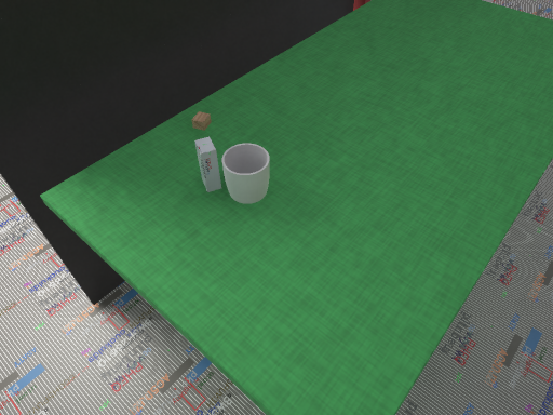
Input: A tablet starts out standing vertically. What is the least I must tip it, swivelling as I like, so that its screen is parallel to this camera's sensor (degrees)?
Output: 49
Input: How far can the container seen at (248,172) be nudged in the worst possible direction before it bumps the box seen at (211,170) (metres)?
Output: 0.009
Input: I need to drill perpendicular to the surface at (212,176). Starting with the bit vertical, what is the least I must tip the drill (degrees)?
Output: 90
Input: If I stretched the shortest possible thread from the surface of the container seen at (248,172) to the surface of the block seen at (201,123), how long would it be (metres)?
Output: 0.170
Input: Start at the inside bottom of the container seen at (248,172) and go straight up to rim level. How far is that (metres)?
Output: 0.073
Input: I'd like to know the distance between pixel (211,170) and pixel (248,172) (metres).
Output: 0.087
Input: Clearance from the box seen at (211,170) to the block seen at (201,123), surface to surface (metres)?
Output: 0.149
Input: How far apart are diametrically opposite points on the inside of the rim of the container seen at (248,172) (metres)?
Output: 0.078
